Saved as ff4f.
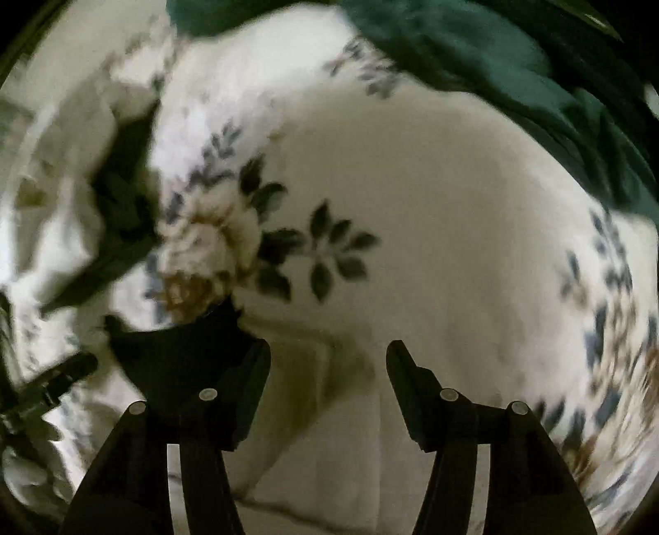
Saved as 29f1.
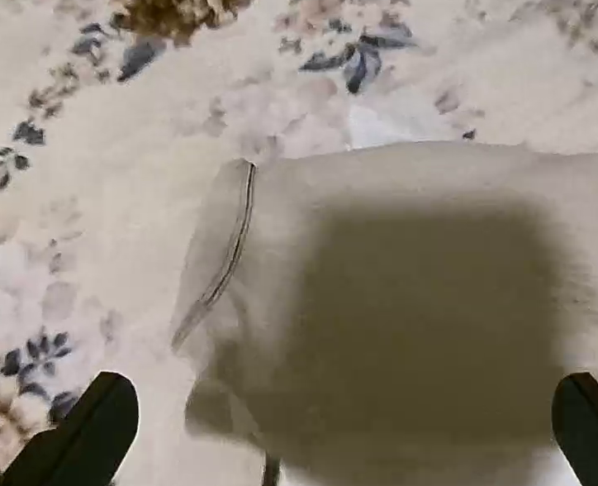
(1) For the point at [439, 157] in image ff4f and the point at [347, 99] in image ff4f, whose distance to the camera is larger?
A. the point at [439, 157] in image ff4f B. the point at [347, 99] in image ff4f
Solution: B. the point at [347, 99] in image ff4f
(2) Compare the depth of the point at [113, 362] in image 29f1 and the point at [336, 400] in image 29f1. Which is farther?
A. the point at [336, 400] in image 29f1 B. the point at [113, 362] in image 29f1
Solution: B. the point at [113, 362] in image 29f1
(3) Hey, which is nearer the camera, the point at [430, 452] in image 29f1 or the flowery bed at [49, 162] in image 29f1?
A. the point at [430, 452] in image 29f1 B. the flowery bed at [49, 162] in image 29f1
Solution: A. the point at [430, 452] in image 29f1
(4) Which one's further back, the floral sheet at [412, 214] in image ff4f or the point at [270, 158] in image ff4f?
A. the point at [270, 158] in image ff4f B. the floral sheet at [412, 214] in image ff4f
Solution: A. the point at [270, 158] in image ff4f
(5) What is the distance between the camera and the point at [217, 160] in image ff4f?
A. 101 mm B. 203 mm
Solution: B. 203 mm
